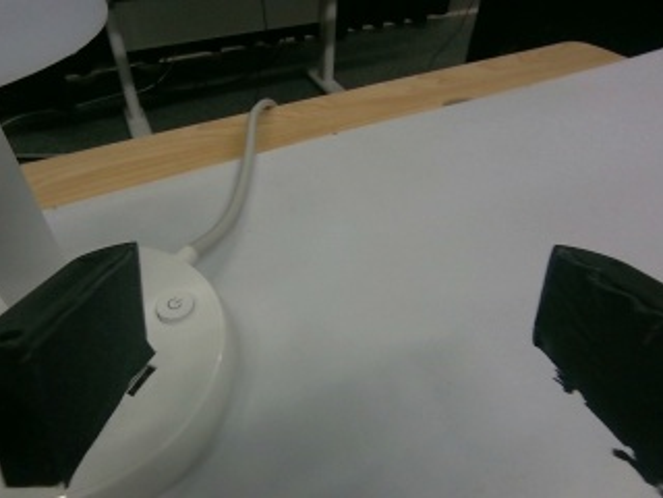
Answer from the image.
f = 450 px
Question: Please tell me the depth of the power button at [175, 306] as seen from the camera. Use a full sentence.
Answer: Along the camera's viewing axis, the power button at [175, 306] is 0.181 m out.

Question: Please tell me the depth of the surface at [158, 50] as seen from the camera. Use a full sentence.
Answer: Along the camera's viewing axis, the surface at [158, 50] is 1.513 m out.

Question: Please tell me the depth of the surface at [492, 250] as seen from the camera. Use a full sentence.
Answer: Along the camera's viewing axis, the surface at [492, 250] is 0.260 m out.

